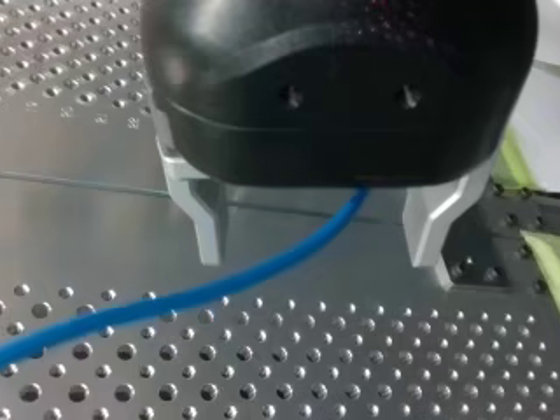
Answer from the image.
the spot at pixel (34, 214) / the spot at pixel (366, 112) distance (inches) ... 9.7
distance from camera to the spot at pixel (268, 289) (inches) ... 12.1
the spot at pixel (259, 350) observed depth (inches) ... 11.1
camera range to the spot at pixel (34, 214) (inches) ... 11.1
